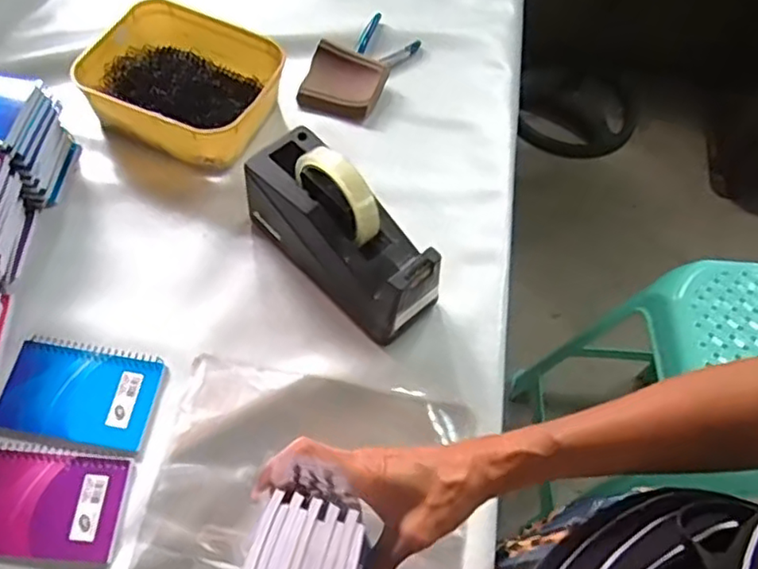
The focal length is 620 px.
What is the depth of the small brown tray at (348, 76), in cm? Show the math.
Edge pixels: (308, 71), (378, 100)
Physical size ≈ 9.0 cm
Size in the image = √((378 − 308)² + (100 − 71)²) = 76 px
Depth = focal length × physical size / size in the image = 620 × 9.0 / 76 = 73.4 cm
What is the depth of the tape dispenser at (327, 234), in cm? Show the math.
Edge pixels: (256, 152), (422, 312)
Physical size ≈ 21.1 cm
Size in the image = √((422 − 256)² + (312 − 152)²) = 231 px
Depth = focal length × physical size / size in the image = 620 × 21.1 / 231 = 56.6 cm
